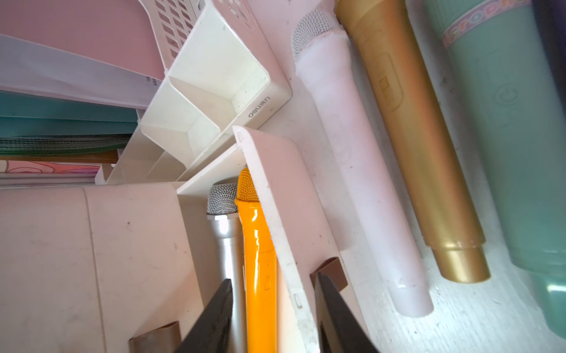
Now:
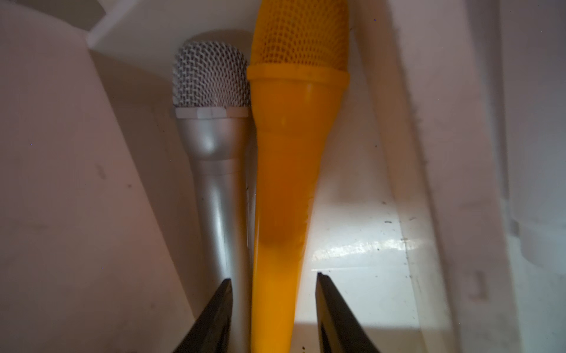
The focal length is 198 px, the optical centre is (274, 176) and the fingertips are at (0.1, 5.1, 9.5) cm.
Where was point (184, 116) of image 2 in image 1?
[210, 218]
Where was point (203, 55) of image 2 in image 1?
[219, 190]
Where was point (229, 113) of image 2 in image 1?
[229, 217]
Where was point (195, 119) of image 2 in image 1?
[214, 220]
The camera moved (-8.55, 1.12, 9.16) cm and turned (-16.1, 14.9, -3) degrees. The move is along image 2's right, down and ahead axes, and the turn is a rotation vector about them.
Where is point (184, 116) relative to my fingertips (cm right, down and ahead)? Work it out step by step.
Same point in image 1: (210, 218)
Lens distortion: small, but non-square pixels can throw off triangulation
Depth by eye ~ 10.9 cm
Right of the camera ~ -4.9 cm
Down from the camera ~ -3.1 cm
From the fingertips = (right, down, depth) - fingertips = (-4.9, -3.1, 10.9) - (0.1, 5.1, 9.5) = (-5.0, -8.2, 1.4) cm
Between the fingers? no
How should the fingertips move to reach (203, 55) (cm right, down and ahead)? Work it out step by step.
Same point in image 1: (219, 190)
Lens distortion: small, but non-square pixels can throw off triangulation
Depth by eye ~ 10.6 cm
Right of the camera ~ -3.8 cm
Down from the camera ~ -6.0 cm
From the fingertips = (right, down, depth) - fingertips = (-3.8, -6.0, 10.6) - (0.1, 5.1, 9.5) = (-3.9, -11.1, 1.1) cm
Between the fingers? no
